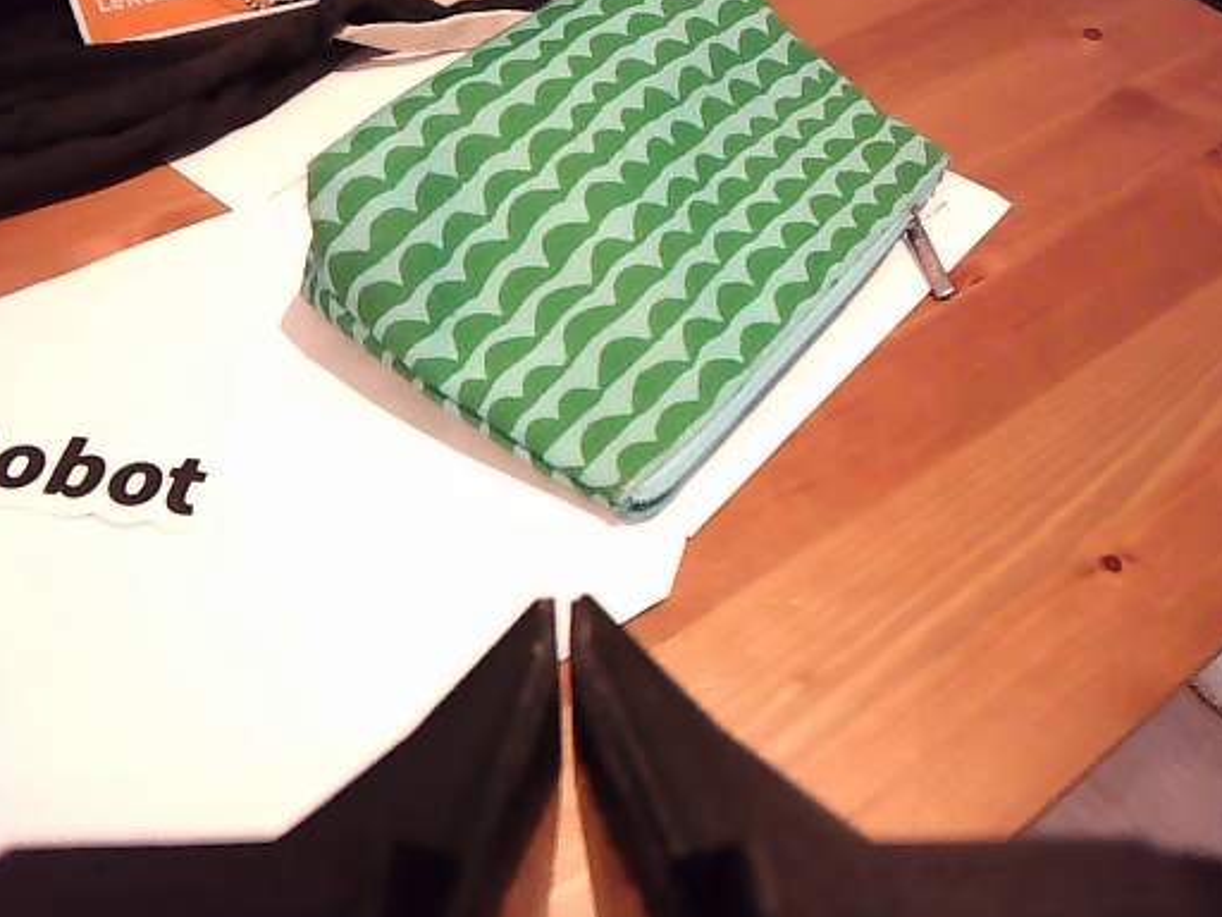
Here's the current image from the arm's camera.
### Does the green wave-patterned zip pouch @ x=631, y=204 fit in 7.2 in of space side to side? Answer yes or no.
Yes

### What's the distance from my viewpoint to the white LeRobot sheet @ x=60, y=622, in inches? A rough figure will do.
Maybe 11 in.

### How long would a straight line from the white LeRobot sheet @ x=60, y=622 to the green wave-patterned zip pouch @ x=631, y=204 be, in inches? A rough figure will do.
approx 8 in

